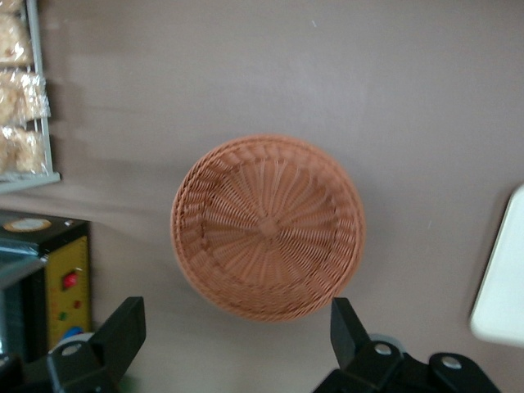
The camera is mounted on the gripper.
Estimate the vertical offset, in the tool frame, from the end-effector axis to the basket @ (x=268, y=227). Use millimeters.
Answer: Down by 48 millimeters.
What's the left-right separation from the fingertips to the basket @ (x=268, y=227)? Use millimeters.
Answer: Right by 20 millimeters.
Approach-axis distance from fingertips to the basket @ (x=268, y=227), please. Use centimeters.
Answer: Roughly 34.8 centimeters.
